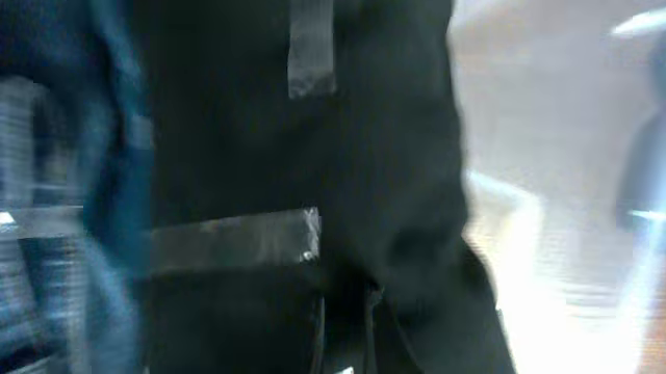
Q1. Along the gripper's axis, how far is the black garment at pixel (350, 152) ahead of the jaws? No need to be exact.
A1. 62mm

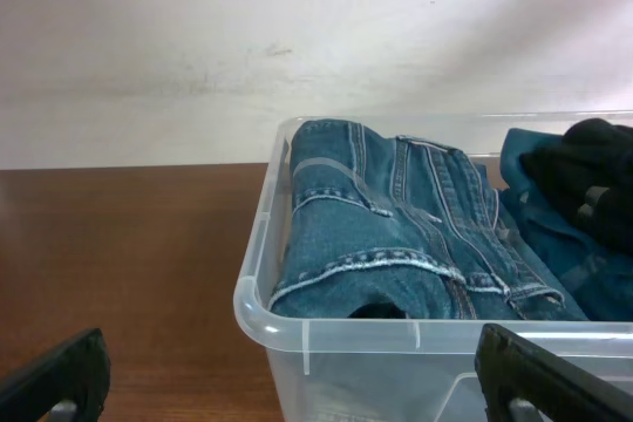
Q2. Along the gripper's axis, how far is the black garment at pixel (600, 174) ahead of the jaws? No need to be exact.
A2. 205mm

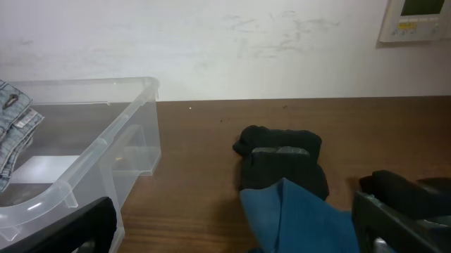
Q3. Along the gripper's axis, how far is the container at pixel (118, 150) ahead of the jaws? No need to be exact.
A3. 170mm

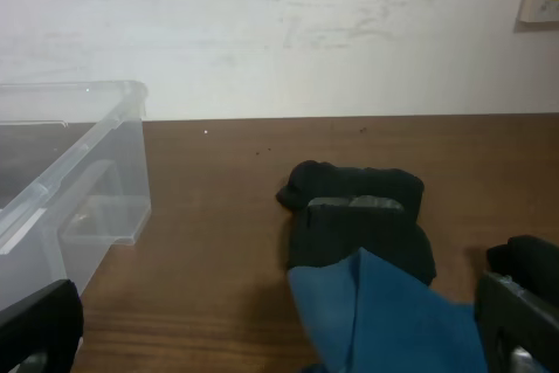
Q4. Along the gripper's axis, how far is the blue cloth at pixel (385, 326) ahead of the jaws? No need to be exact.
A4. 74mm

